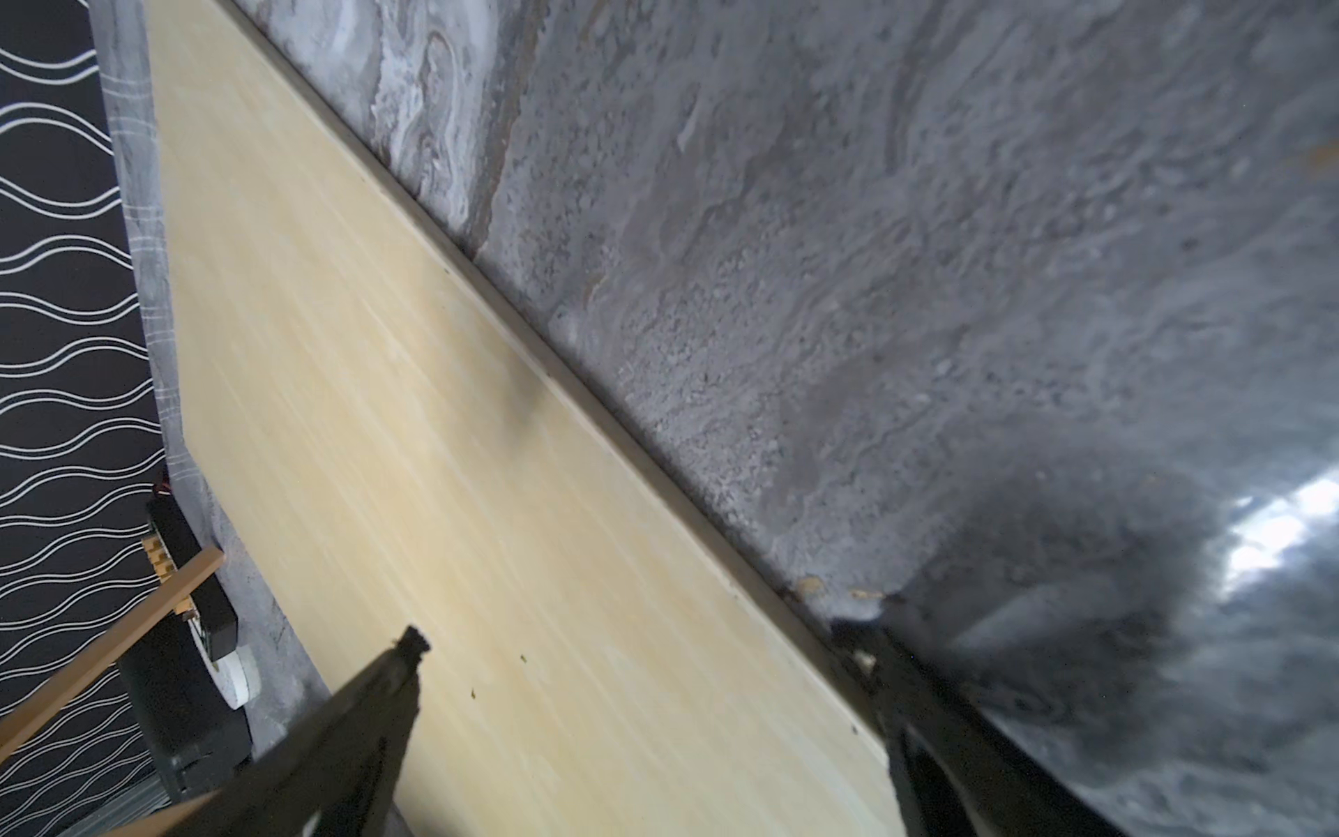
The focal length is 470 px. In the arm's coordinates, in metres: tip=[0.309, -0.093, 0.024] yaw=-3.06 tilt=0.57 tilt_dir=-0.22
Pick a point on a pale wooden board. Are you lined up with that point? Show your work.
Pale wooden board: pixel (434, 489)
Going straight down, the gripper lands at: (694, 616)
Gap right in the picture ≈ -0.099 m
Gap up in the picture ≈ 0.005 m
Picture right, in the arm's axes = (cos(yaw), sin(yaw)) = (cos(-3.06), sin(-3.06)) = (-0.997, -0.082)
Picture up, in the arm's axes = (-sin(yaw), cos(yaw)) = (0.082, -0.997)
Move = gap right × picture right + gap up × picture up = -0.099 × (-0.997, -0.082) + 0.005 × (0.082, -0.997) = (0.099, 0.003) m
Goal = tip + move = (0.309, -0.093) + (0.099, 0.003) = (0.408, -0.090) m
Length of the move = √(0.099² + 0.003²) = 0.099 m
Lined up (within 0.02 m)? 0.099 ≥ 0.02, so no
